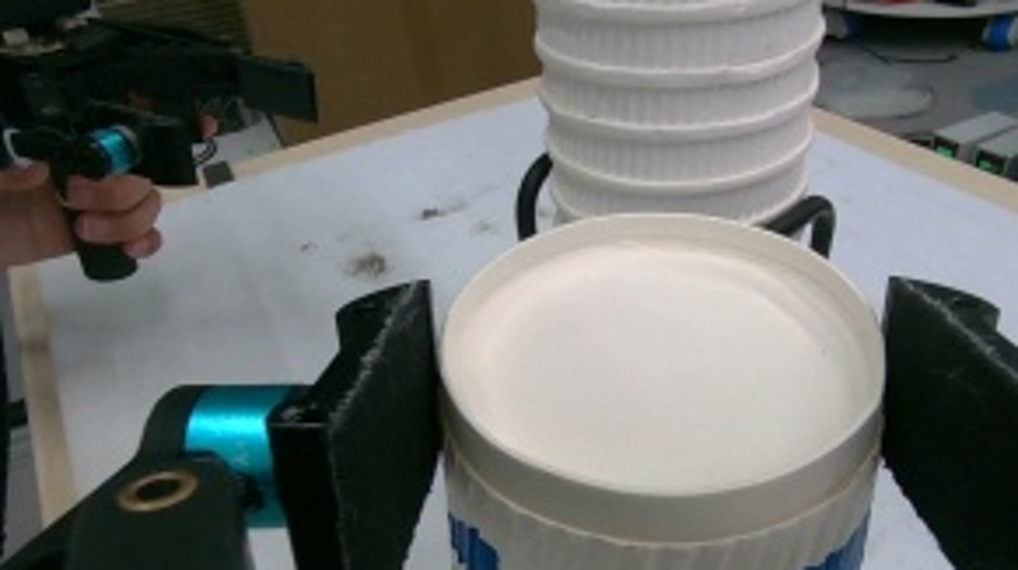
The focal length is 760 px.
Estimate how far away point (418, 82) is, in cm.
202.0
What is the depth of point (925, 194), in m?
0.479
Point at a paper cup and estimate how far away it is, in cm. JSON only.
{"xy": [662, 344], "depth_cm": 9.4}
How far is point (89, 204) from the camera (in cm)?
33.1
